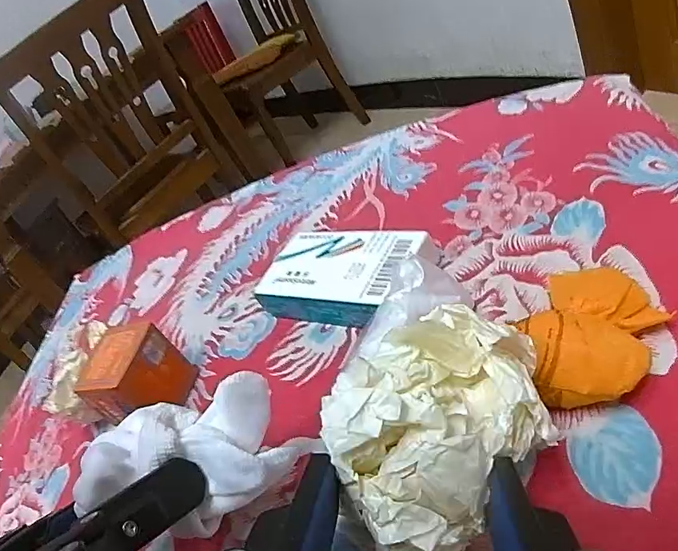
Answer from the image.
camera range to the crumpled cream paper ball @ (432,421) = 10.7 centimeters
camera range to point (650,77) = 123.1 centimeters
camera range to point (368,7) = 159.1 centimeters
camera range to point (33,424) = 34.2 centimeters
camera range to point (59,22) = 82.4 centimeters
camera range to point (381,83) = 184.6 centimeters
